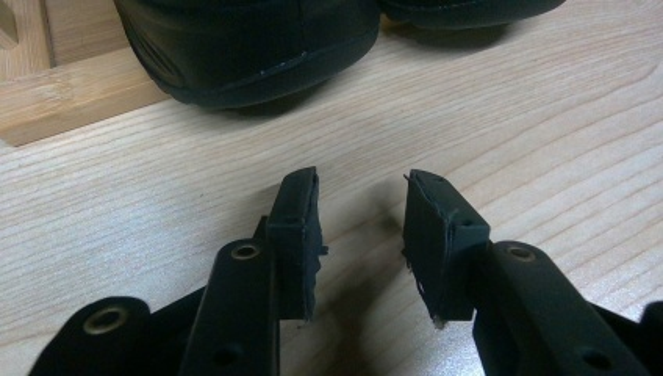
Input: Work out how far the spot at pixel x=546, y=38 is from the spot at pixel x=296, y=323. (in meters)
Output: 0.159 meters
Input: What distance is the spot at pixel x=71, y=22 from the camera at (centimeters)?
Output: 13.5 centimeters
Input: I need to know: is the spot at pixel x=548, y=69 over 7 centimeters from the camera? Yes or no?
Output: Yes
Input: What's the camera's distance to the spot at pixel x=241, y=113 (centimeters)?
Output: 12.7 centimeters
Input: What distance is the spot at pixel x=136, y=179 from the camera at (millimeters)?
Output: 115 millimeters
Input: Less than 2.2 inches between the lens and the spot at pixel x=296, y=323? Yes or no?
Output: No
